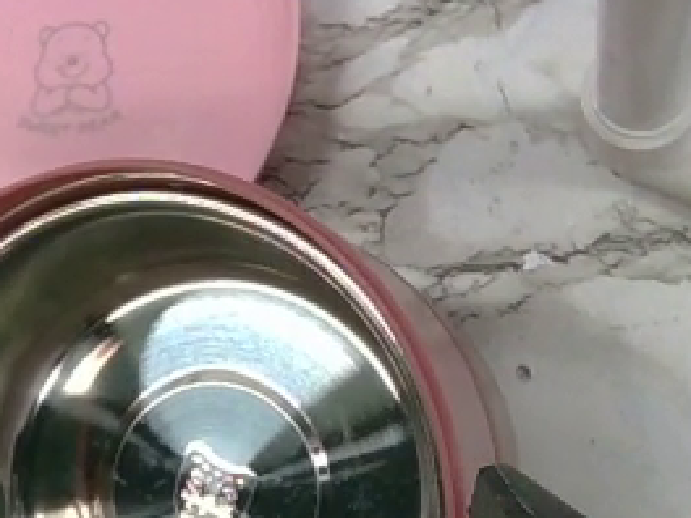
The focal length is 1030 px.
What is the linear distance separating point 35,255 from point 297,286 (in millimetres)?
62

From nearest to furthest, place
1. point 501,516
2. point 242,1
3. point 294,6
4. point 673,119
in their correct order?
point 501,516 < point 673,119 < point 294,6 < point 242,1

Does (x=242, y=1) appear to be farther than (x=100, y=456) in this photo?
Yes

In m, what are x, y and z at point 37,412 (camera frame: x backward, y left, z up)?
(-0.256, 0.079, -0.039)

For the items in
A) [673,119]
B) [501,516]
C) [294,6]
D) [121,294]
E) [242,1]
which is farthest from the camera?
[242,1]

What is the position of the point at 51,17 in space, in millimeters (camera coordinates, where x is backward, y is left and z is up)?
(-405, 116, 94)

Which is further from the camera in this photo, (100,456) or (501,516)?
(100,456)

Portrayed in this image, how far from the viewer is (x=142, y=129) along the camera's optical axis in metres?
0.388

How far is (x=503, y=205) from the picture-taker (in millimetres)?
356

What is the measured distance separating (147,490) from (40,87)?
0.204 m

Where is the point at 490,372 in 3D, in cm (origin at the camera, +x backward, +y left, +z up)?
(-34.8, -4.8, -3.9)

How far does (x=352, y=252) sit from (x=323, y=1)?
20.8cm

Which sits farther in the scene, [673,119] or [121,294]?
[673,119]

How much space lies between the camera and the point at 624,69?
0.850 ft

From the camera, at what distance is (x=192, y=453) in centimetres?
25.8

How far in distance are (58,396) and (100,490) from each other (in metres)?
0.027

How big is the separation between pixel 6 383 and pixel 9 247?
4.2 cm

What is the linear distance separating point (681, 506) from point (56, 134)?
0.263m

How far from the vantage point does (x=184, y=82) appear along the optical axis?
1.268 ft

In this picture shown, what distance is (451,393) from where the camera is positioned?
200 millimetres

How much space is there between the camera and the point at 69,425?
259 mm

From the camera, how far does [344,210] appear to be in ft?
1.212

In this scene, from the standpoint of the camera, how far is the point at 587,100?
0.306 metres
